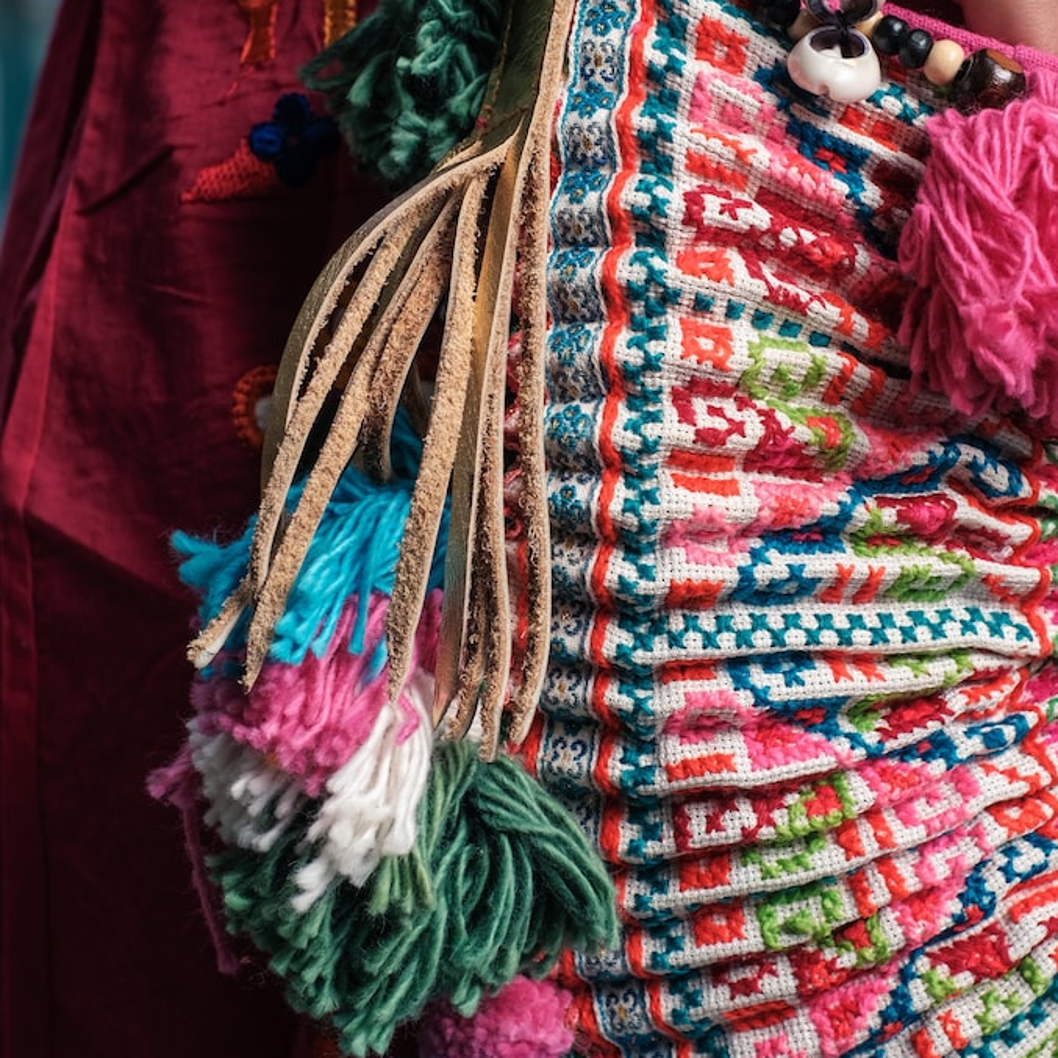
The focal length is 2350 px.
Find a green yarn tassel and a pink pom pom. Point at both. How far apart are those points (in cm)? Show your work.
Green yarn tassel: pixel (427, 905), depth: about 41.5 cm
Pink pom pom: pixel (497, 1038), depth: about 43.9 cm
Gap in the image plane: about 3.2 cm
Depth gap = 43.9 - 41.5 = 2.4 cm
Distance = sqrt(gap in the image plane^2 + depth gap^2) = sqrt(3.2^2 + 2.4^2) = 4.0 cm
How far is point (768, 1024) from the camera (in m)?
0.440
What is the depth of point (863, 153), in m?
0.445
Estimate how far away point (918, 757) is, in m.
0.444
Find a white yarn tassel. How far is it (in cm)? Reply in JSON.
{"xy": [372, 797], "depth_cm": 40.5}
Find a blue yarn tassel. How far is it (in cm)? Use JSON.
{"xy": [325, 563], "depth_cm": 42.1}
